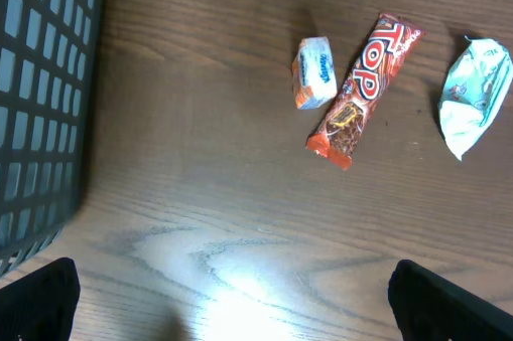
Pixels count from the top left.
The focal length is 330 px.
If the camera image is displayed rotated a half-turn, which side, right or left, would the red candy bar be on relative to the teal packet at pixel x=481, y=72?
right
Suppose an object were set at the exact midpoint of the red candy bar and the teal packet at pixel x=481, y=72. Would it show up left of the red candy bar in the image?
no
